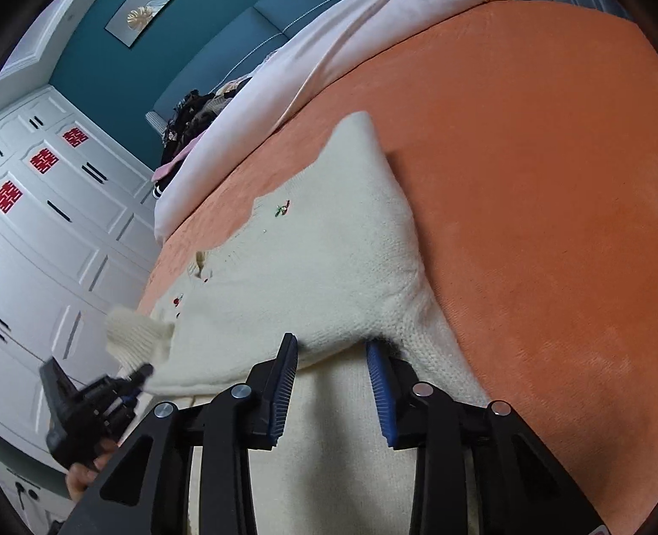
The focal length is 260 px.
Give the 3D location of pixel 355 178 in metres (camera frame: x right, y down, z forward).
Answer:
(0.018, -0.062, 0.177)

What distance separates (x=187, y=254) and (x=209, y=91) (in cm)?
133.7

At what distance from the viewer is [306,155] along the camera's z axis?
1.187 feet

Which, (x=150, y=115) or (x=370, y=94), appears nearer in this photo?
(x=370, y=94)

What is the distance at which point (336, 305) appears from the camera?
13.4cm

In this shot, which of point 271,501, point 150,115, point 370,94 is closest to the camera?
point 271,501

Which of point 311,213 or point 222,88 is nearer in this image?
point 311,213

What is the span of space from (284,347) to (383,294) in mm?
49

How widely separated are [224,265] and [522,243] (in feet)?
0.946

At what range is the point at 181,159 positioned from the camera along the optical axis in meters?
0.765

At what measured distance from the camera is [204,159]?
0.692 m

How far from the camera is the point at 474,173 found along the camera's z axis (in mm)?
148

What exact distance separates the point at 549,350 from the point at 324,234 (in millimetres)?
153

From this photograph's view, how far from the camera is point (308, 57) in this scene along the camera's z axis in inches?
23.14

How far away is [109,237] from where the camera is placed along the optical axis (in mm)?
1183

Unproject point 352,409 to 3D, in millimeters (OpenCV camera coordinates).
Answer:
(11, 67, 112)

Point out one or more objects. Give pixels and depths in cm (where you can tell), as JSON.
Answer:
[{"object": "teal padded headboard", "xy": [230, 49]}, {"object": "bed", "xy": [545, 181], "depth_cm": 10.9}, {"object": "cream knitted cardigan", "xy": [332, 254], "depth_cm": 16.3}, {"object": "pale pink duvet", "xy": [314, 45]}, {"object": "red paper-cut double-happiness character", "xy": [7, 197]}]

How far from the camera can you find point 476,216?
0.131 meters
